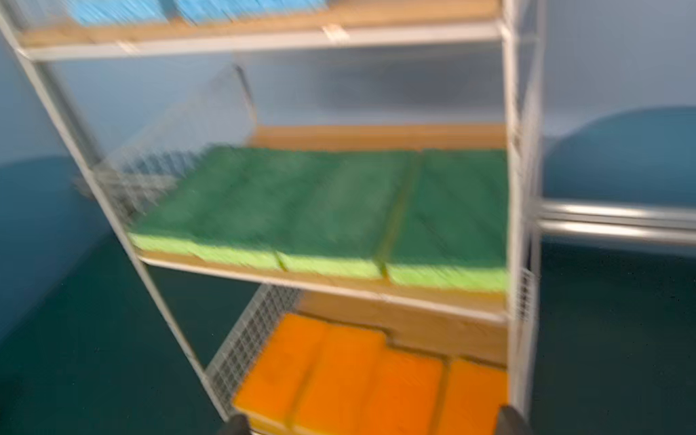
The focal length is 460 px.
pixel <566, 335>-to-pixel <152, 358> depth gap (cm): 12
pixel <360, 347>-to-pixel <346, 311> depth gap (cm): 8
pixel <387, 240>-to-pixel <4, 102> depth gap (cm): 45
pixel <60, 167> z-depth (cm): 83
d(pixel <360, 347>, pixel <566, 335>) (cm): 23
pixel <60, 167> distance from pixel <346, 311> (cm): 60
